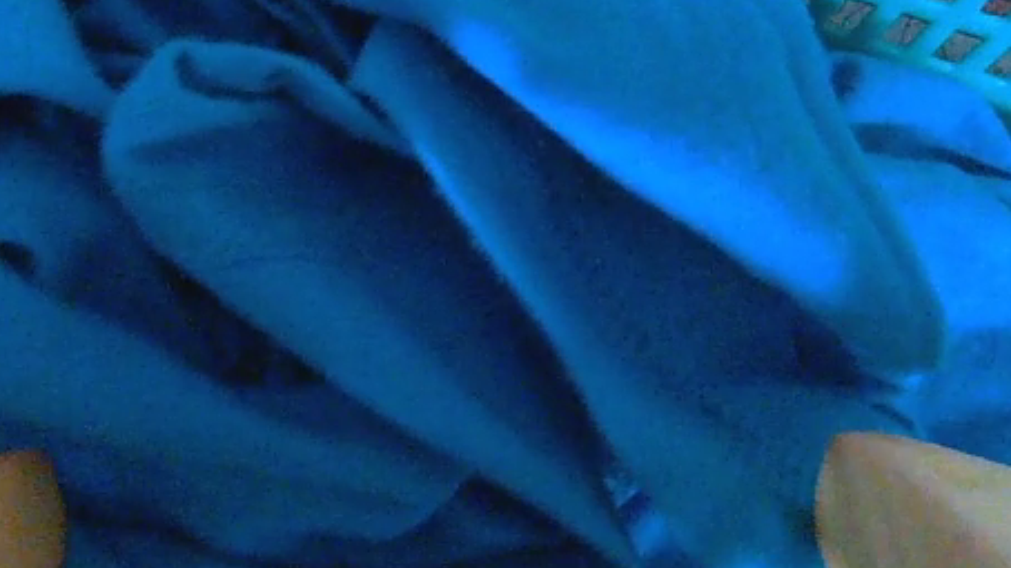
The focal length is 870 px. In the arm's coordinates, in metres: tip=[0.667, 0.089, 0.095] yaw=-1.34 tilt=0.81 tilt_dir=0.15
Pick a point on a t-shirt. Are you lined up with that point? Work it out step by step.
T-shirt: pixel (482, 190)
Spot straight below the gripper: (438, 485)
Error right in the image ≈ 0.003 m
Error up in the image ≈ 0.026 m
Image right, in the arm's axes = (cos(yaw), sin(yaw)) = (cos(-1.34), sin(-1.34)) = (0.229, -0.973)
Image up, in the arm's axes = (-sin(yaw), cos(yaw)) = (0.973, 0.229)
Move = error right × image right + error up × image up = 0.003 × (0.229, -0.973) + 0.026 × (0.973, 0.229) = (0.026, 0.003) m
New position = tip + move = (0.667, 0.089) + (0.026, 0.003) = (0.693, 0.092) m
Distance to move = √(0.026² + 0.003²) = 0.026 m
Lined up (within 0.02 m)? 0.026 ≥ 0.02, so no
